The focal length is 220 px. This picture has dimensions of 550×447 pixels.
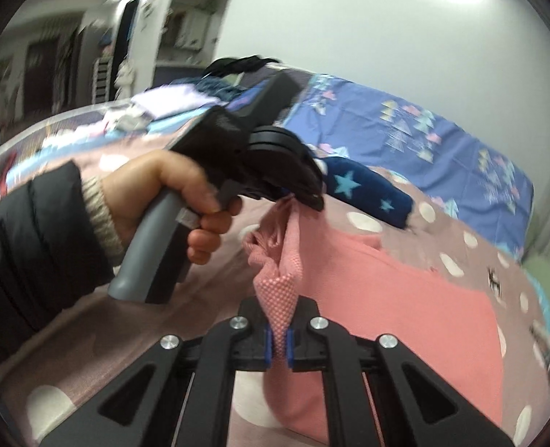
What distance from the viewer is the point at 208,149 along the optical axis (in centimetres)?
12.8

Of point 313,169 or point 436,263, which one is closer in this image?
point 313,169

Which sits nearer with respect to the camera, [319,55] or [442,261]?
[442,261]

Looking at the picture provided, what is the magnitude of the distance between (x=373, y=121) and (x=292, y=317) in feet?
3.71

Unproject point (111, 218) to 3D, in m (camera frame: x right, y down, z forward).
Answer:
(-0.101, -0.003, 0.111)

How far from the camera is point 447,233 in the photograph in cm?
54.4

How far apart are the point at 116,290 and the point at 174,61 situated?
3757 mm

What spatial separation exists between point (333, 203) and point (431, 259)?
0.708 feet

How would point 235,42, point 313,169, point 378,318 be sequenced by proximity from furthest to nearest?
point 235,42 > point 378,318 > point 313,169

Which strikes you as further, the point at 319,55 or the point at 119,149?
the point at 319,55

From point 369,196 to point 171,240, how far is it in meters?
0.40

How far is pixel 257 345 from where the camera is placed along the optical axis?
0.243 ft

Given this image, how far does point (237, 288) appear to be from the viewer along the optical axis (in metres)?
0.21

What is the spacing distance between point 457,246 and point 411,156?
552 mm

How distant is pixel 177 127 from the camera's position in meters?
0.61

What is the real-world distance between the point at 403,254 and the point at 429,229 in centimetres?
33.1

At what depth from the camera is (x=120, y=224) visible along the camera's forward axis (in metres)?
0.12

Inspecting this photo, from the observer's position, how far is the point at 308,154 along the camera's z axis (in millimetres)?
155

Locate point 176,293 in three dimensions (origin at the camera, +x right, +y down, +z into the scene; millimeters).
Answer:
(-91, 65, 186)

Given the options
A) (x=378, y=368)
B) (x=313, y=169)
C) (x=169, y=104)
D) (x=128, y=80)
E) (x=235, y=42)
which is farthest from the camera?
(x=128, y=80)

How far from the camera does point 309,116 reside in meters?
1.03

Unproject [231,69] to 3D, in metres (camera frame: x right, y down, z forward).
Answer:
(-0.291, -1.013, 1.198)

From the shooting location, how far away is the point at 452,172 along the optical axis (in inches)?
31.91
